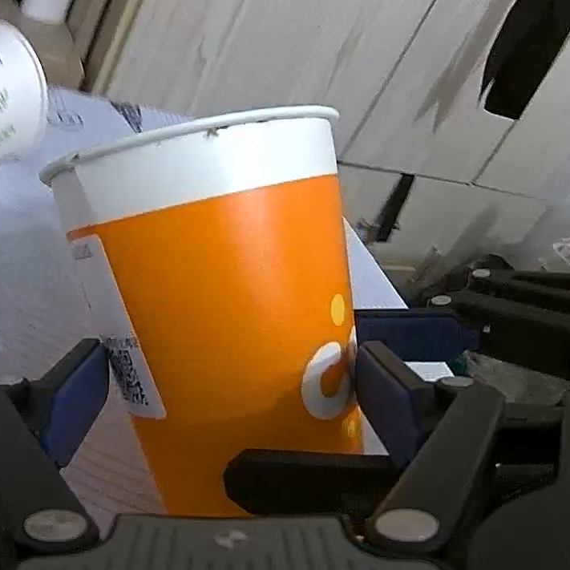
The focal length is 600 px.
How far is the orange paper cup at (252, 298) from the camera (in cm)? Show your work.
True size ≈ 6.0 cm
Edge pixels: (111, 351), (347, 264)
Size in the image = sqrt((347 - 111)^2 + (351 - 264)^2) = 252 px
Depth = focal length * true size / size in the image = 600 * 6.0 / 252 = 14.3 cm
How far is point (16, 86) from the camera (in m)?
0.276
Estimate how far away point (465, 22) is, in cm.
79.0
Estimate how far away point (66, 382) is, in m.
0.115
